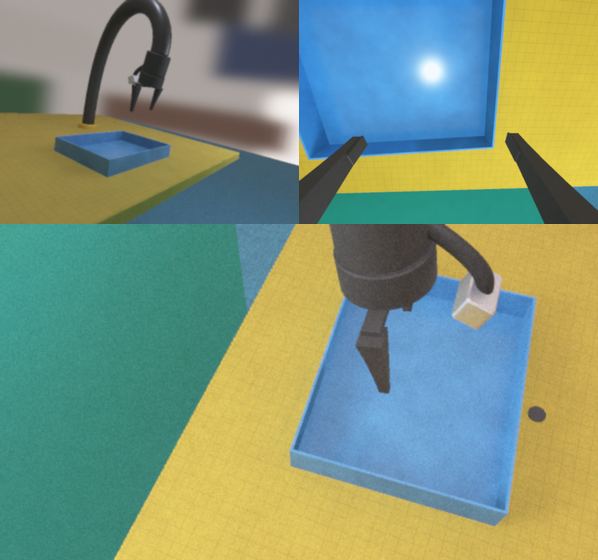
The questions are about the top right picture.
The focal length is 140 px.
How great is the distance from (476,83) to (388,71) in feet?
0.46

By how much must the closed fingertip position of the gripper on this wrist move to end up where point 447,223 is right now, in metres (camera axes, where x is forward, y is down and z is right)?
(0.393, 0.382, 0.004)

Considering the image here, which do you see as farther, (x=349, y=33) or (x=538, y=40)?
(x=538, y=40)

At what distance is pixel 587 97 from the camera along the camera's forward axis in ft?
0.80

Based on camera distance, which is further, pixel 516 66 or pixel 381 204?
pixel 381 204

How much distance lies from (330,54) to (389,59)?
0.263ft

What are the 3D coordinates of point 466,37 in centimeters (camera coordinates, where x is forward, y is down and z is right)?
(19.8, -10.9, 2.6)

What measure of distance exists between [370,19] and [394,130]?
16.7 centimetres

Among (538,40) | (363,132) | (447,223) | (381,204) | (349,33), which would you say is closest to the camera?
(349,33)

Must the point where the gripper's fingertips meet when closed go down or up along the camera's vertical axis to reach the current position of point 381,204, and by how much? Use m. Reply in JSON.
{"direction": "down", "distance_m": 0.354}

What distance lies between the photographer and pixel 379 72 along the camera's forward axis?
0.673 feet

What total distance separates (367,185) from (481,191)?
1.686 feet

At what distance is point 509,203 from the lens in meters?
0.57

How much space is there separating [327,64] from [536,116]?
0.35 meters

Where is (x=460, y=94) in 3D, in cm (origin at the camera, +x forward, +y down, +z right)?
(22.3, -3.0, 2.0)

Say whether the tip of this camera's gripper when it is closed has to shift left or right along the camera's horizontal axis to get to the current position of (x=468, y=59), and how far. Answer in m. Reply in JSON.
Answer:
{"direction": "right", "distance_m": 0.040}

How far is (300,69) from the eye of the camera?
191 millimetres

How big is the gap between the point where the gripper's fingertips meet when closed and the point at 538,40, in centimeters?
22.9

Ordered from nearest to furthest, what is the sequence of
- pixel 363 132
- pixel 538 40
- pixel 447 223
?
pixel 538 40, pixel 363 132, pixel 447 223

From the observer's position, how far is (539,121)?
25.1 cm

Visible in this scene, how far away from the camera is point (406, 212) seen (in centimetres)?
51.5

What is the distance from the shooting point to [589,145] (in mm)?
275

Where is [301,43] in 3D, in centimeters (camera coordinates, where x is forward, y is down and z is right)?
(18.7, -9.5, -20.4)

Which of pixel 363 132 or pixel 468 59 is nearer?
pixel 468 59

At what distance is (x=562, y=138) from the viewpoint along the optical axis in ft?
0.87

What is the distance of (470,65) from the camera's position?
0.21m

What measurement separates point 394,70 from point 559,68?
26.7 centimetres
